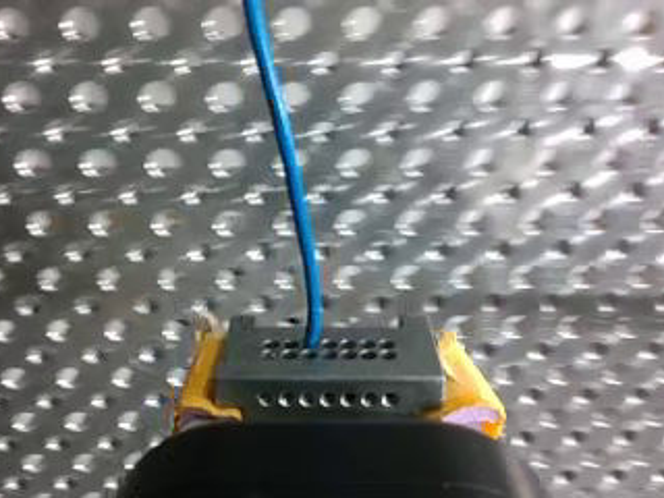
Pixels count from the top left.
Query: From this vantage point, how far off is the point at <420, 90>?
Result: Looks like 189 mm.
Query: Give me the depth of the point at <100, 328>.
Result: Around 220 mm.
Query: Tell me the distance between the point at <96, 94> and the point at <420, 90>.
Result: It's about 97 mm.
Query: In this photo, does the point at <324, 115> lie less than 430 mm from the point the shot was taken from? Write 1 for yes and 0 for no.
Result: 1
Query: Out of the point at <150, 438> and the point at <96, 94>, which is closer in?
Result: It looks like the point at <96, 94> is nearer.
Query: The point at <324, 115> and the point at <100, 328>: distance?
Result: Looks like 109 mm.
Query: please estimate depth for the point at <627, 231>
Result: 210 mm from the camera.
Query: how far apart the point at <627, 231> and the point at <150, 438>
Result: Just about 189 mm.
